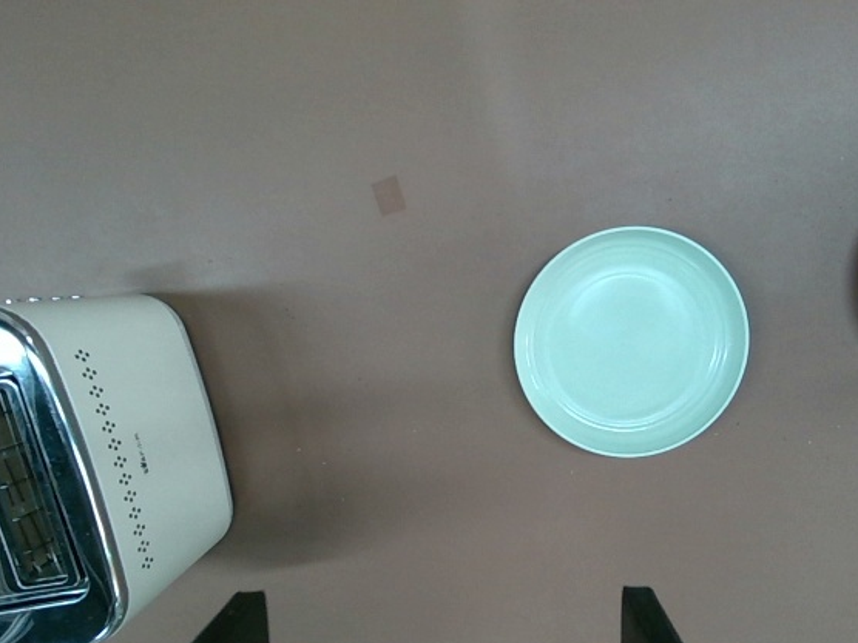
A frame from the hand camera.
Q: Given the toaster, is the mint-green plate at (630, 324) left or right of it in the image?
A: right
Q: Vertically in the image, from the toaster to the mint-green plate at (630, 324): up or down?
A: up
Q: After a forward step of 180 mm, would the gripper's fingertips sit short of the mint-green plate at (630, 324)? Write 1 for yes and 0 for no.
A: 1
